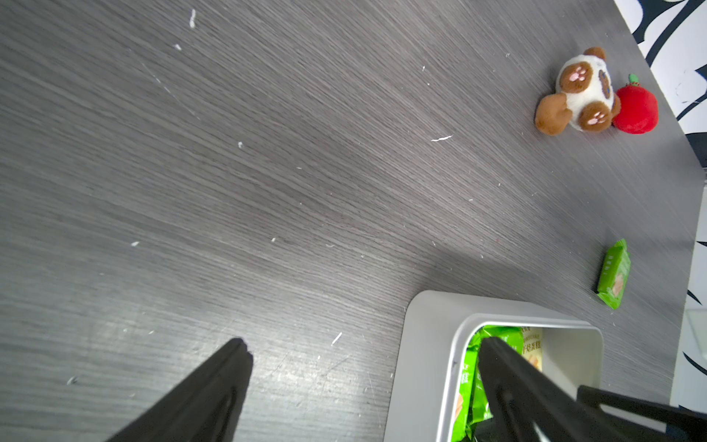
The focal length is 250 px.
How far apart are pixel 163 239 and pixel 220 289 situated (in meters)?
0.040

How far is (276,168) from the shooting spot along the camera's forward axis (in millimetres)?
159

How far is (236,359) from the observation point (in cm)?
9.1

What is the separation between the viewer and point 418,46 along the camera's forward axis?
205 mm

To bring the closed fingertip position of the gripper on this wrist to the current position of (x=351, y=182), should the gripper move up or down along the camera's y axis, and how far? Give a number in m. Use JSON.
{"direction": "up", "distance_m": 0.073}

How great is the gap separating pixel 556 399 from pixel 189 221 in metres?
0.170

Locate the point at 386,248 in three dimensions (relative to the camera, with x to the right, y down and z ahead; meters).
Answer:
(0.024, 0.025, 0.194)

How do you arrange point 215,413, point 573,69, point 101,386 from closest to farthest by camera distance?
point 215,413 → point 101,386 → point 573,69

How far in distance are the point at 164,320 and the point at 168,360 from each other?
21 mm

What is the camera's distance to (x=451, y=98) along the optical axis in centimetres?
22.1

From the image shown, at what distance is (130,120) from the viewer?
128mm

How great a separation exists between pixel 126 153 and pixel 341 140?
12.1 centimetres

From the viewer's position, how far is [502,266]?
0.252m

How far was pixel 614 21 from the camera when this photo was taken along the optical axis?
0.355 meters

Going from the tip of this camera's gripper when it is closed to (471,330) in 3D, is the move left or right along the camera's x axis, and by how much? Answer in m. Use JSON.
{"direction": "right", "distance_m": 0.073}

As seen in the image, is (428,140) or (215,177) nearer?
(215,177)

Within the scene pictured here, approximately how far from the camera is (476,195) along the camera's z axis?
0.236 metres

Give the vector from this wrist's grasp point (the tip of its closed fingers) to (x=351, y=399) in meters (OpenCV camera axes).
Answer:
(-0.004, 0.078, 0.088)

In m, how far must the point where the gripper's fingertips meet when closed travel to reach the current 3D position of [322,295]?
0.081

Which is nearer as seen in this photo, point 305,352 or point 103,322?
point 103,322

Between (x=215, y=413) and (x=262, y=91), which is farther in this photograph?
(x=262, y=91)

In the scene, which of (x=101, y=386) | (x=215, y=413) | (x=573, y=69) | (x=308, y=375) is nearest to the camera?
(x=215, y=413)

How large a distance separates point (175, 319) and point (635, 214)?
0.595 meters

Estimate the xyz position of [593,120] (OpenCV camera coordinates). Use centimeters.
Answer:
(25.1, -9.3, 26.1)

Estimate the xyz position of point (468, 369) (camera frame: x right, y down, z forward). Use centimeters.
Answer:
(8.6, 11.1, 19.0)

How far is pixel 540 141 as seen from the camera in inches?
10.96

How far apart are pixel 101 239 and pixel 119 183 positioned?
2.8 centimetres
